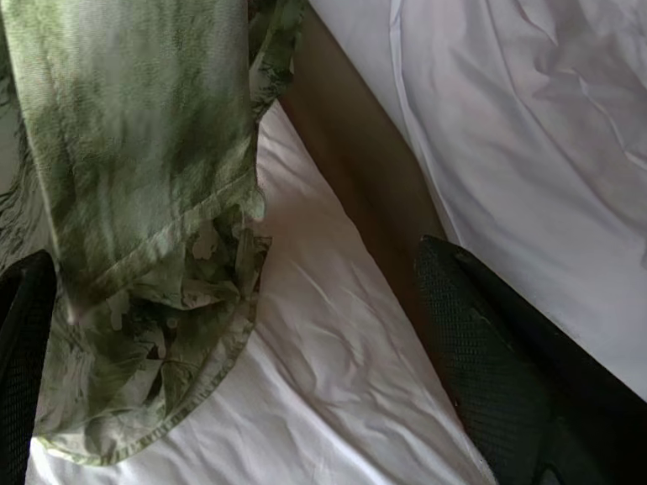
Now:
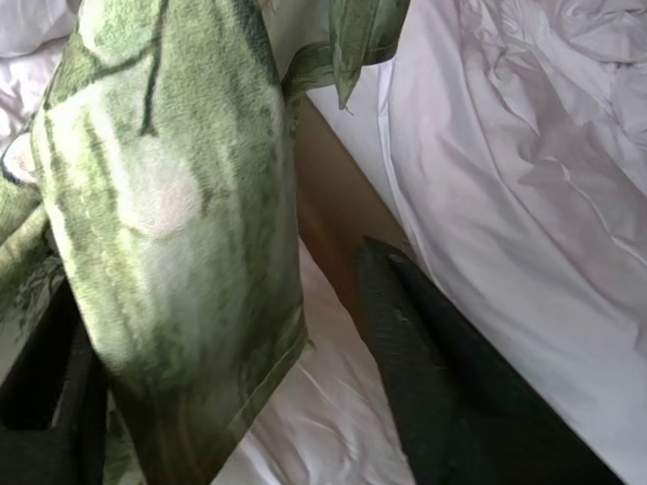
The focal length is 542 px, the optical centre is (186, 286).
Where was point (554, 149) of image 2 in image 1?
[572, 61]
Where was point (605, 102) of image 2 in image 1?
[630, 11]
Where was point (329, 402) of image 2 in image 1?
[336, 310]
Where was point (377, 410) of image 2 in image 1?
[382, 318]
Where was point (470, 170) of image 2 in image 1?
[483, 85]
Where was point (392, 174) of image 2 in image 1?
[403, 92]
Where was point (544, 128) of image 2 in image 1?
[563, 38]
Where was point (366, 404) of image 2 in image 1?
[372, 313]
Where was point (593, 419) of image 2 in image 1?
[594, 333]
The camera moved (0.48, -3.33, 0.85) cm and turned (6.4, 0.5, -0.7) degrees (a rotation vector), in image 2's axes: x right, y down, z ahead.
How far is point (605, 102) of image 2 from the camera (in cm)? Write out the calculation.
Same point in image 1: (630, 11)
Lens distortion: too large to triangulate
Depth by eye ≈ 122.6 cm
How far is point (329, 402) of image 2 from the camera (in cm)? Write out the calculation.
Same point in image 1: (336, 310)
Lens distortion: small
With the camera's turn undone = (336, 310) rotated by (-6.4, -0.5, 0.7) degrees = (332, 373)
Disparity in y = 373 − 402 = -29 px
Pixels from centre = 373 − 286 = 87 px
Depth = (focal length × move down − pixels from centre × move ahead) ÷ disparity = (542 × (-3.33) − 87 × 0.85) ÷ (-29) = (-1804.86 − 73.95) ÷ (-29) = -1878.81 ÷ (-29) = 64.8 cm
